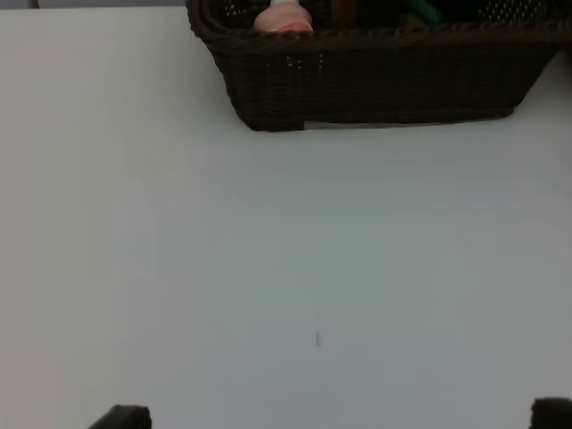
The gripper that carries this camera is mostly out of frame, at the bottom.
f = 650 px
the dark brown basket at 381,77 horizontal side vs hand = right
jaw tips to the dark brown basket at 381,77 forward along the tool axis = 42 centimeters
